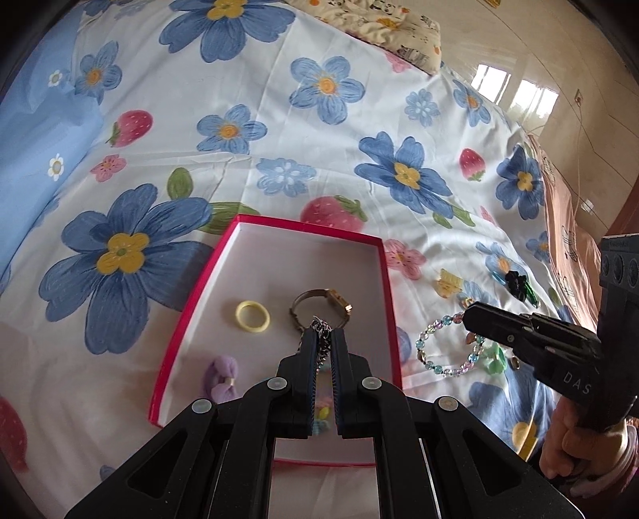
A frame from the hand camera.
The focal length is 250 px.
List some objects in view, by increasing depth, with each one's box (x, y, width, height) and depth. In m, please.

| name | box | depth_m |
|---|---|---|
| purple hair tie | [203, 355, 35, 49] | 0.194 |
| wrist watch | [289, 289, 63, 43] | 0.264 |
| white box with red rim | [149, 215, 252, 251] | 0.315 |
| black hair clip | [505, 271, 34, 37] | 0.402 |

